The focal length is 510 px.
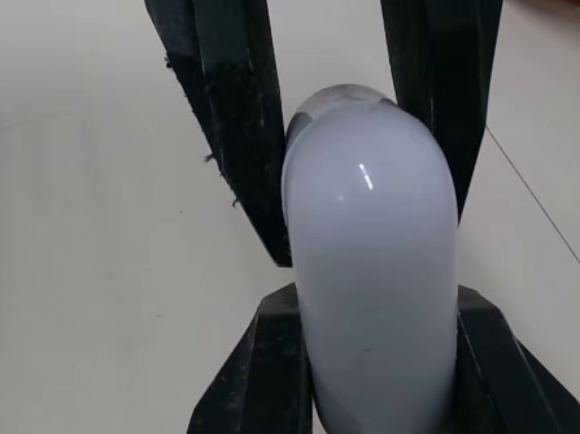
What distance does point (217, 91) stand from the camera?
0.236ft

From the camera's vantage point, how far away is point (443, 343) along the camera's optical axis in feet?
0.211

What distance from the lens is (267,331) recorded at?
70mm

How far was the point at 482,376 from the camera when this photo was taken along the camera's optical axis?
6.0 cm

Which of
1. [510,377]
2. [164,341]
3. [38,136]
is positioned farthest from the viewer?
[38,136]

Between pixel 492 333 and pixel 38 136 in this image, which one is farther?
pixel 38 136

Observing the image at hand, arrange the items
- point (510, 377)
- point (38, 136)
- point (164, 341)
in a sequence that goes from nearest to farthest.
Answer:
point (510, 377) → point (164, 341) → point (38, 136)

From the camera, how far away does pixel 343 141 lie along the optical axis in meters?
0.065

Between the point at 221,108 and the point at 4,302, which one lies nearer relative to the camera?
the point at 221,108

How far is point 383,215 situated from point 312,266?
1.1 cm

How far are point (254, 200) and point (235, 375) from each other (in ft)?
0.086

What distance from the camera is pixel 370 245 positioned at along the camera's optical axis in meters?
0.060

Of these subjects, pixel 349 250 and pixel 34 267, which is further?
pixel 34 267

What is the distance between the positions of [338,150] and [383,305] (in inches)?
0.80

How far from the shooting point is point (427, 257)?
2.42 inches

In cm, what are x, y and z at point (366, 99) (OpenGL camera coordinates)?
(1.1, 1.6, -7.0)

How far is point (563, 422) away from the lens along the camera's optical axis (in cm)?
5.7

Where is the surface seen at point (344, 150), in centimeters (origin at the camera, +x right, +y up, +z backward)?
(0.7, 0.8, -6.4)

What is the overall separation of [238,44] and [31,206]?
223mm

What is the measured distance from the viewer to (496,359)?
0.204 ft

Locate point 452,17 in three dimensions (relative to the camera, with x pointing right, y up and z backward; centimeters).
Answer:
(2.3, 2.8, -7.0)

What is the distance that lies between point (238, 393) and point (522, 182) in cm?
27.3

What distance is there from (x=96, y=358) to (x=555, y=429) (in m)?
0.195
